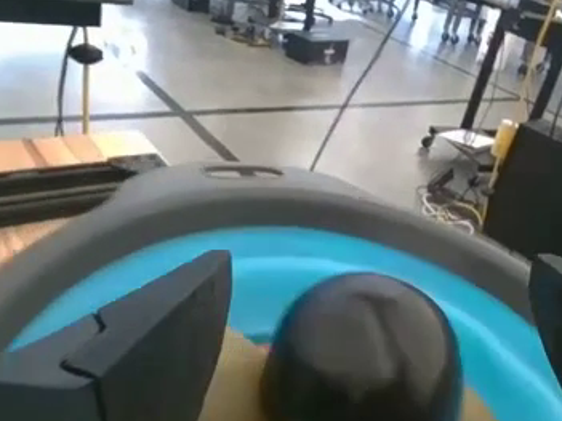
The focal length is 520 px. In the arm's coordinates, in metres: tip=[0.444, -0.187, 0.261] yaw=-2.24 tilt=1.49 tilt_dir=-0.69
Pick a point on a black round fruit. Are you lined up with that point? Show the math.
Black round fruit: pixel (361, 340)
Going straight down, the gripper lands at: (355, 379)
Error right in the image ≈ 0.000 m
Error up in the image ≈ 0.009 m
Image right, in the arm's axes = (cos(yaw), sin(yaw)) = (cos(-2.24), sin(-2.24)) = (-0.620, -0.784)
Image up, in the arm's axes = (-sin(yaw), cos(yaw)) = (0.784, -0.620)
Move = error right · image right + error up · image up = 0.000 · (-0.620, -0.784) + 0.009 · (0.784, -0.620) = (0.007, -0.006) m
Goal = tip + move = (0.444, -0.187) + (0.007, -0.006) = (0.451, -0.193) m
Length of the move = √(0.007² + (-0.006)²) = 0.009 m
Lined up (within 0.02 m)? 0.009 < 0.02, so yes
